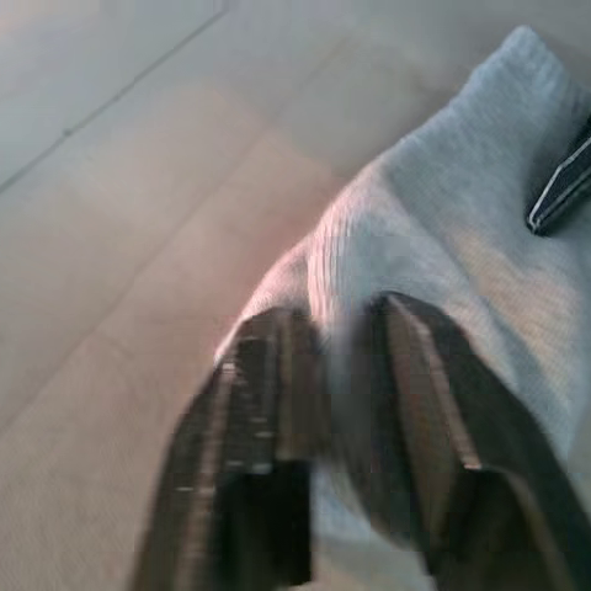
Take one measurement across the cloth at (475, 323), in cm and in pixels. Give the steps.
Actual span ≈ 7.7 cm
Endpoints: (338, 198), (579, 418)
Span in pixels = √((579 − 338)² + (418 − 198)²) = 326 px
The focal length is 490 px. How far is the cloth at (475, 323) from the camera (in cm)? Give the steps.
Depth = focal length × actual span ÷ span in pixels = 490 × 7.7 ÷ 326 = 11.6 cm
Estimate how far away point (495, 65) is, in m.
0.149
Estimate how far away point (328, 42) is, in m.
0.166
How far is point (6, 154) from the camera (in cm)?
11.9
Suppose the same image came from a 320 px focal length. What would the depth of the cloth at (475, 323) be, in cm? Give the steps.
Depth = focal length × actual span ÷ span in pixels = 320 × 7.7 ÷ 326 = 7.6 cm
